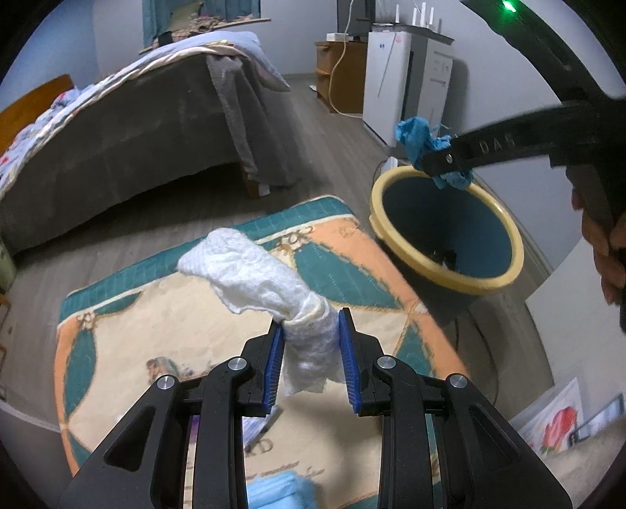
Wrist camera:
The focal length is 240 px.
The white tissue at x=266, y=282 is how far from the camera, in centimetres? 10 cm.
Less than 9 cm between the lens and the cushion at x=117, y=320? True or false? False.
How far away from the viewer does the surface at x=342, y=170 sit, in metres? 0.85 m.
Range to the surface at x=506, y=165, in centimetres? 59 cm.
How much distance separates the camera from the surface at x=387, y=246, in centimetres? 29 cm.
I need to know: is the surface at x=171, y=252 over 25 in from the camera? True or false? False.
